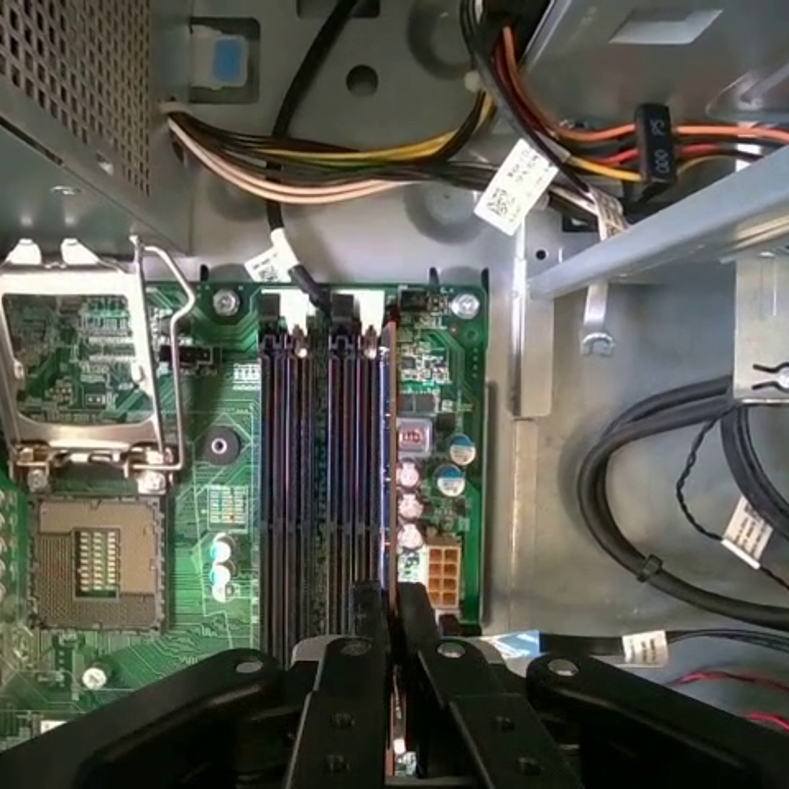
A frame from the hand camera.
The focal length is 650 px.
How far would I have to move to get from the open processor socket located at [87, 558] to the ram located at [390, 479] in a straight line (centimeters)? Close to 9.7 cm.
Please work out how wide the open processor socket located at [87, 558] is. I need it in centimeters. It measures about 4.0 cm.
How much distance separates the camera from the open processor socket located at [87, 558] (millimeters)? Roughly 200 mm.
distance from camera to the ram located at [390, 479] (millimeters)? 189 mm or so.
